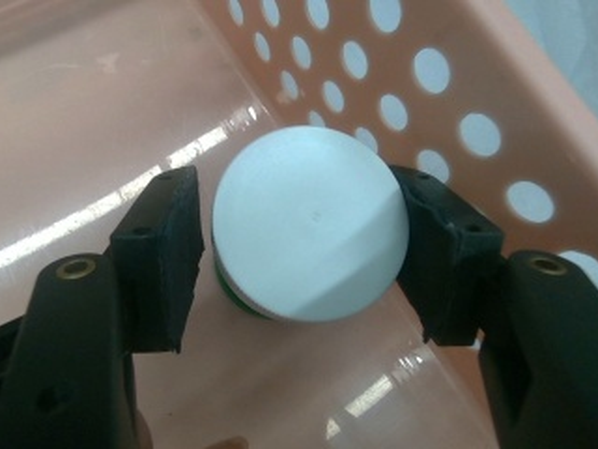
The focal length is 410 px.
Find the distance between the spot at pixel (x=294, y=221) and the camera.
Around 0.074 metres
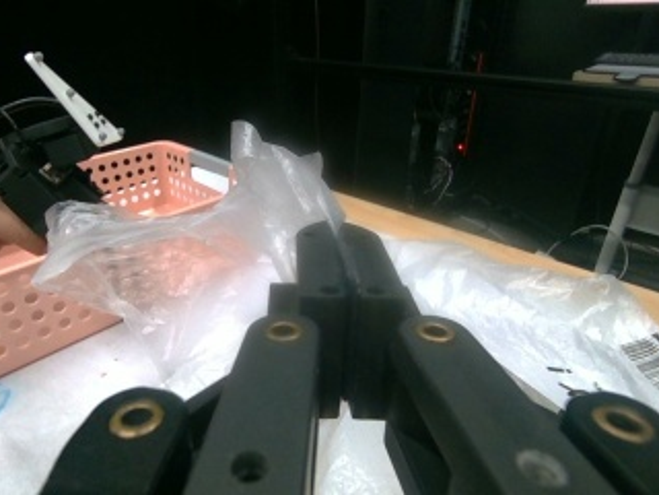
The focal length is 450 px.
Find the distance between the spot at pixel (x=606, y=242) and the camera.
Around 1.509 metres
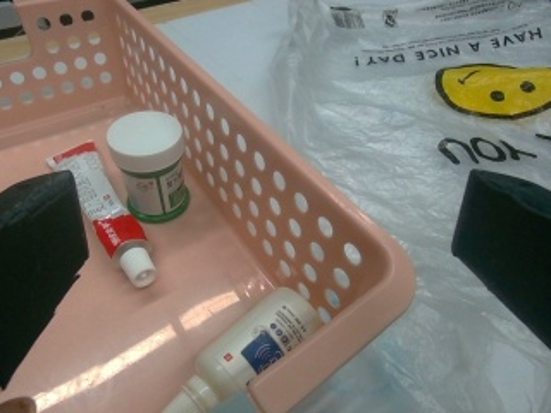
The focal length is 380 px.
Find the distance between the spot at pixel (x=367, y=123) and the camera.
Around 0.309 metres
